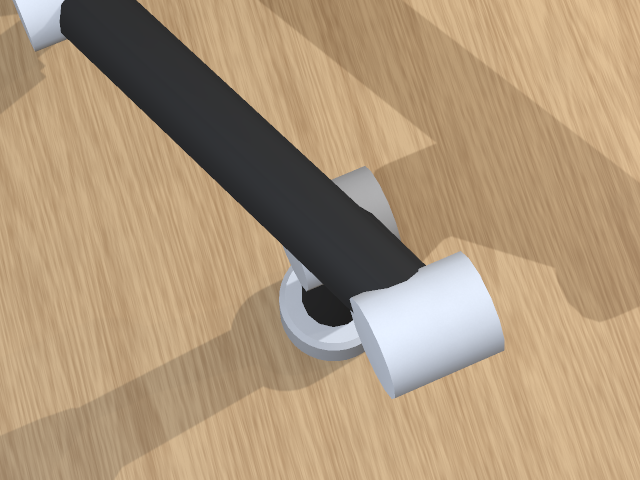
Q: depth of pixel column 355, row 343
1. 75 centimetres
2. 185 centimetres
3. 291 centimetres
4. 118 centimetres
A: 4
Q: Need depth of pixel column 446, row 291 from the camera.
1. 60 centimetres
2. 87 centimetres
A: 2
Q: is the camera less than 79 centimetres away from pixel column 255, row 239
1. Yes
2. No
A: 2
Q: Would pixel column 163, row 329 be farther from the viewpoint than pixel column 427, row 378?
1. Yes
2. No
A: 1
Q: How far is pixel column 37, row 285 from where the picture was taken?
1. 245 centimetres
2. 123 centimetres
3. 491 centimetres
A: 2
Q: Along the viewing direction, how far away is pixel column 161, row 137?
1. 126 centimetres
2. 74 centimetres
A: 1
